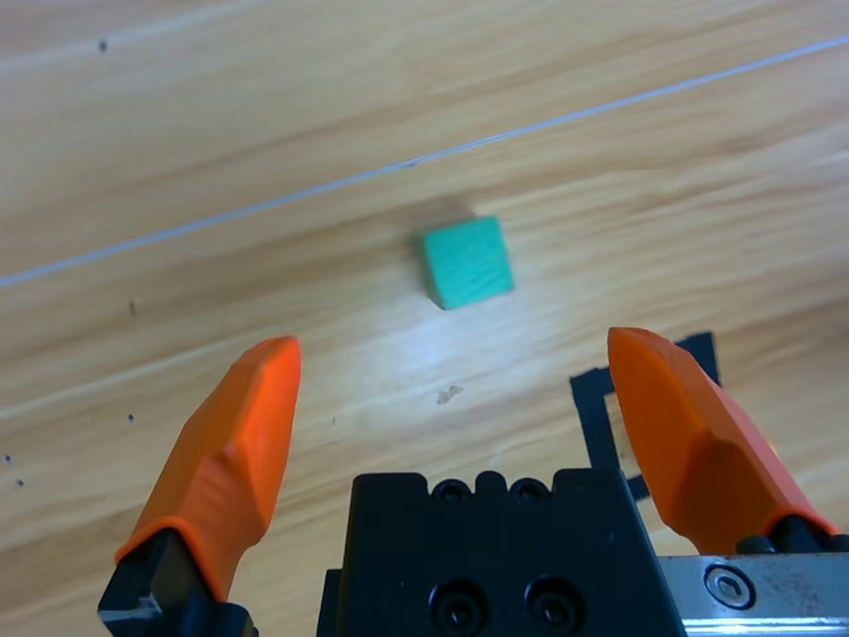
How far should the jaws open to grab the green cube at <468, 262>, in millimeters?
46 millimeters.
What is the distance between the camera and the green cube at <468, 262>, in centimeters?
27 centimeters.
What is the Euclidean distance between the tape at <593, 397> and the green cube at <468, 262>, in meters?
0.14 meters.
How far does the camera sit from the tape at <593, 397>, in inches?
13 inches.
